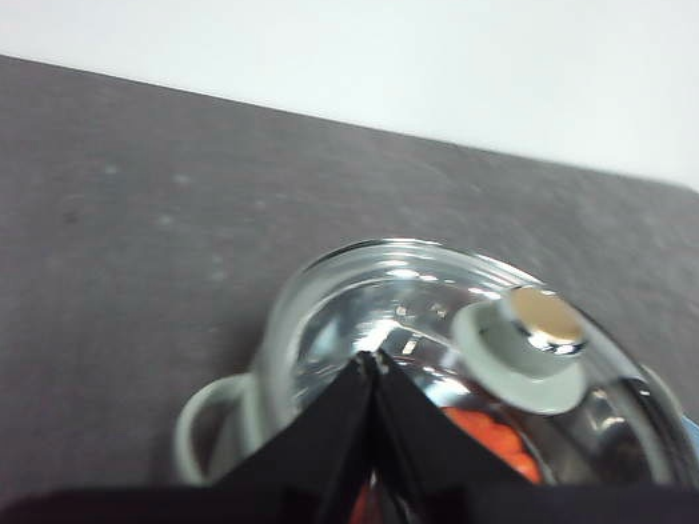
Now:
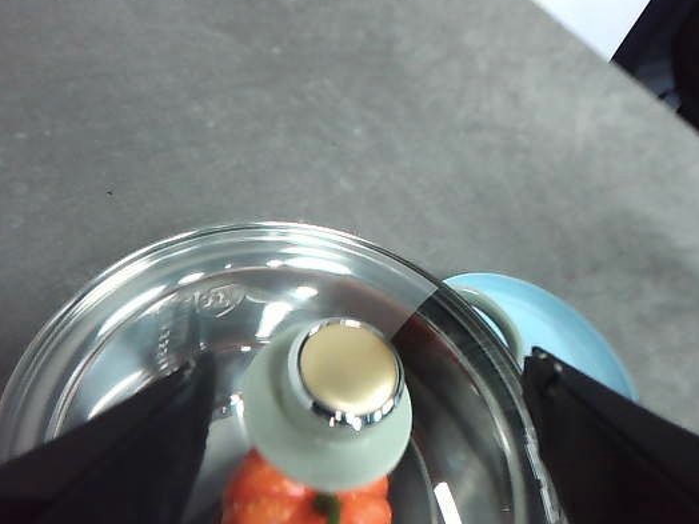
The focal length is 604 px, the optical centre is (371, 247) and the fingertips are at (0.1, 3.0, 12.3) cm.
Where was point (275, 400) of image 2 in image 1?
[479, 338]
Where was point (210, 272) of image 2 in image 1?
[421, 277]
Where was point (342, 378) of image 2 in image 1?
[541, 318]
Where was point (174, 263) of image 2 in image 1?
[392, 260]
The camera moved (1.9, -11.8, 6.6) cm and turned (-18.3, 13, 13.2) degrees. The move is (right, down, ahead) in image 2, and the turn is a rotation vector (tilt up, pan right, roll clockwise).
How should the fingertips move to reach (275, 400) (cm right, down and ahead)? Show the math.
Same point in image 1: (479, 338)
Lens distortion: small
Without the rotation = (479, 338) rotated by (18.3, -13, -13.2) degrees = (337, 133)
Shift in y = 133 − 400 = -267 px
Pixels from centre = 133 − 247 = -114 px
Depth = (focal length × move down − pixels from centre × move ahead) / shift = (604 × (-11.8) − (-114) × 6.6) / (-267) = (-7127.2 − (-752.4)) / (-267) = -6374.8 / (-267) = 23.9 cm
Right of the camera = (x − centre x) × depth / focal length = (275 − 371) × 23.9 / 604 = -3.8 cm
Down from the camera = (y − centre y) × depth / focal length = (400 − 247) × 23.9 / 604 = 6.1 cm
Offset = (right, down, depth) − fingertips = (-3.8, 6.1, 23.9) − (0.1, 3.0, 12.3) = (-3.9, 3.1, 11.6) cm
Would the fingertips close on that exact spot? no
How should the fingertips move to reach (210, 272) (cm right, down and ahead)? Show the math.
Same point in image 1: (421, 277)
Lens distortion: small
Without the rotation = (421, 277) rotated by (18.3, -13, -13.2) degrees = (265, 84)
Shift in y = 84 − 272 = -188 px
Pixels from centre = 84 − 247 = -163 px
Depth = (focal length × move down − pixels from centre × move ahead) / shift = (604 × (-11.8) − (-163) × 6.6) / (-188) = (-7127.2 − (-1075.8)) / (-188) = -6051.4 / (-188) = 32.2 cm
Right of the camera = (x − centre x) × depth / focal length = (210 − 371) × 32.2 / 604 = -8.6 cm
Down from the camera = (y − centre y) × depth / focal length = (272 − 247) × 32.2 / 604 = 1.3 cm
Offset = (right, down, depth) − fingertips = (-8.6, 1.3, 32.2) − (0.1, 3.0, 12.3) = (-8.7, -1.7, 19.9) cm
Would the fingertips close on that exact spot? no
